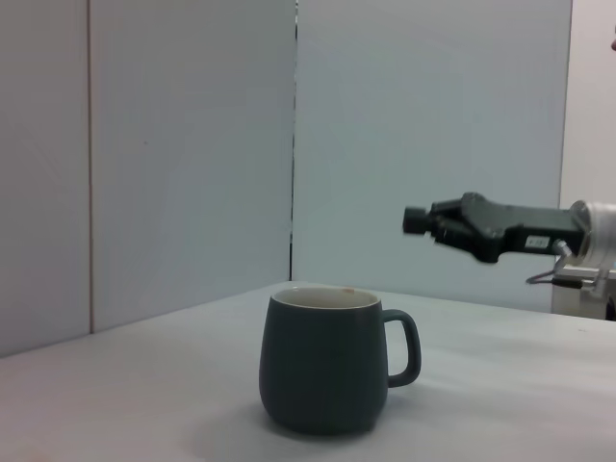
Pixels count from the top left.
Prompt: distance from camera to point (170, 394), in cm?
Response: 46.3 cm

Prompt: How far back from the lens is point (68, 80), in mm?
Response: 577 mm

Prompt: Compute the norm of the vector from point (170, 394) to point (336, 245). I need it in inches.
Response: 18.8 in

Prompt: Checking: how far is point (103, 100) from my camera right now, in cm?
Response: 61.2 cm

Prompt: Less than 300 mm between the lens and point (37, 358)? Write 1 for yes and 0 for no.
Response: 0

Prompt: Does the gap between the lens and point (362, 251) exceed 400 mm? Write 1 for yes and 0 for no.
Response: 1

